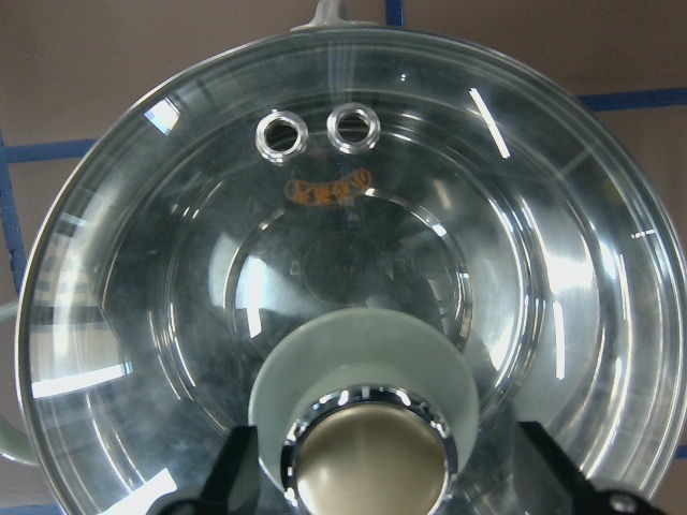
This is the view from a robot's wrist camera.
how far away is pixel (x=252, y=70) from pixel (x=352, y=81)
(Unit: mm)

Approximately 35 millimetres.

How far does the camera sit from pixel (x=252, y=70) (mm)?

Pixel (x=252, y=70) sits about 165 millimetres away.

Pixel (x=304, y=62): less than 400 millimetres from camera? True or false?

true

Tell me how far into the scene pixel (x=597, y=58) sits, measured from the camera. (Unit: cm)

28.9 centimetres, roughly.

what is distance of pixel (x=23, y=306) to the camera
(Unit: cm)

Pixel (x=23, y=306) sits about 16.6 centimetres away.

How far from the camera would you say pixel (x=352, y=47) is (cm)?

Close to 16.4 centimetres.

